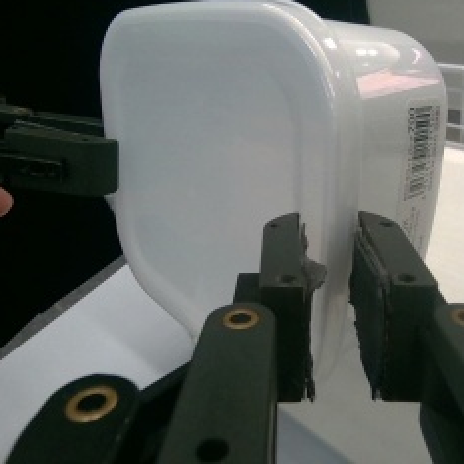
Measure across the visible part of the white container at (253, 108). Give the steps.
Real span ≈ 13.7 cm
Opposite edges: (105, 131), (429, 224)
Span in pixels = √((429 − 105)² + (224 − 131)²) = 337 px
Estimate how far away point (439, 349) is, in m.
0.067
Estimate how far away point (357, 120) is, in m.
0.100
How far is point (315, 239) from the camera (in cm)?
11.2
